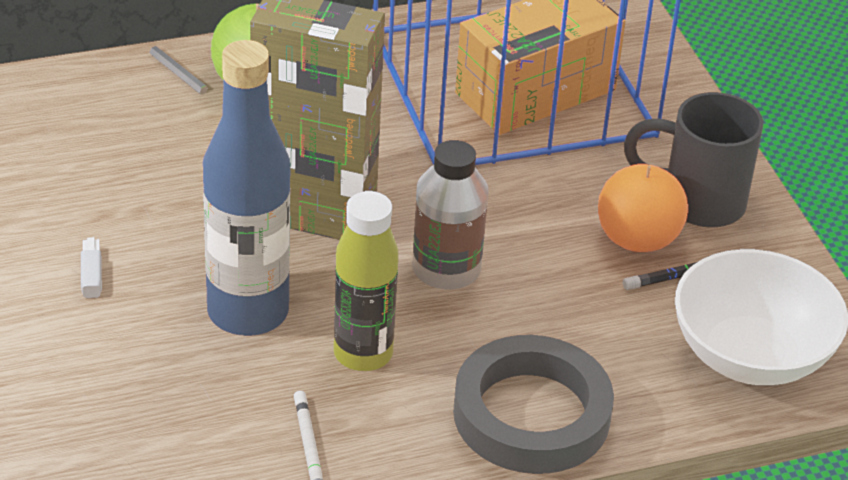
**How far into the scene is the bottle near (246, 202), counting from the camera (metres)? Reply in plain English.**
Approximately 1.41m.

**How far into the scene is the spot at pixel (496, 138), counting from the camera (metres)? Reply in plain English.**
Approximately 1.63m.

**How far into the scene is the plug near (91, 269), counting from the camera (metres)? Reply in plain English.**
Approximately 1.51m.

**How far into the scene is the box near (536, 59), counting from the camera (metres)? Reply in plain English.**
Approximately 1.64m.

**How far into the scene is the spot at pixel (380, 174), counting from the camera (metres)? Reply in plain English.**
Approximately 1.63m.

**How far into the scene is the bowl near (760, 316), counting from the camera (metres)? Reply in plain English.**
Approximately 1.52m.

